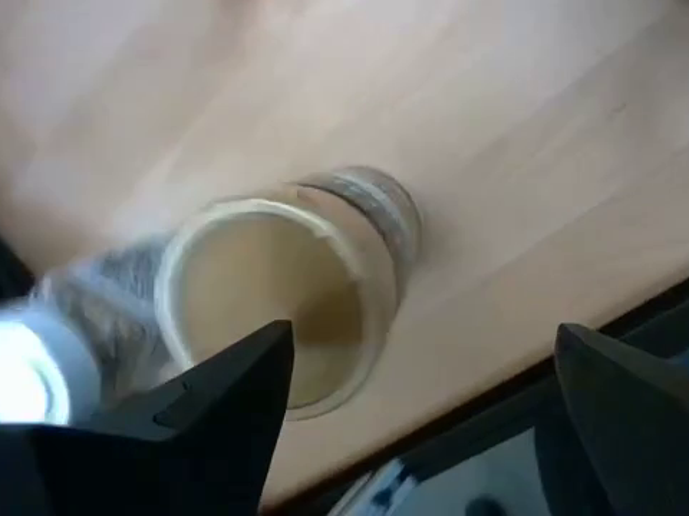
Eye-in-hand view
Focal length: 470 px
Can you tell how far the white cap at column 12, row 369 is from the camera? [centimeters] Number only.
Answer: 14.6
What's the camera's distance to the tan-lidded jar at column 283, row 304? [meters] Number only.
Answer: 0.117
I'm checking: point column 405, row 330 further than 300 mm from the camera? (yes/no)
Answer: no
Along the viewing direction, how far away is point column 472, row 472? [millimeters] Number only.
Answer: 239
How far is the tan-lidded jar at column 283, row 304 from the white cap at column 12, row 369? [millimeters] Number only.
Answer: 93
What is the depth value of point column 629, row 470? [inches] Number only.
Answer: 3.0
